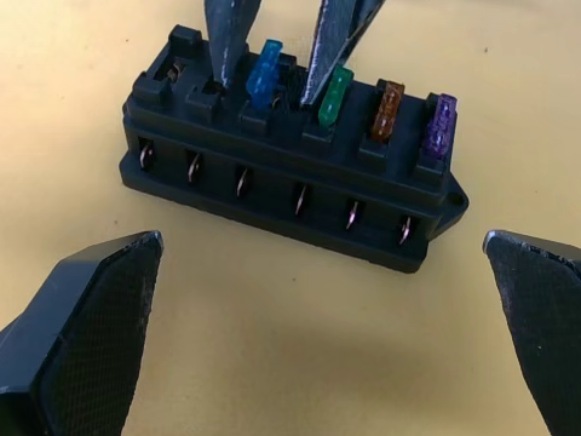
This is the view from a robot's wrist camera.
Q: depth from camera for point x=377, y=271
Report lengths in inches. Roughly is fine.
A: 6 inches
Q: Does point x=254, y=101 sit beyond the 11 inches mark from the camera?
A: no
Q: What distance separates point x=573, y=359 from the camera? Report lengths in inches. Roughly is fine.
A: 3 inches
Q: What depth would a depth sensor at the camera report for point x=246, y=363? Report lengths in inches. Roughly is fine.
A: 5 inches
Q: Depth of point x=76, y=30 from the viewer? Report lengths in inches. Roughly is fine.
A: 7 inches
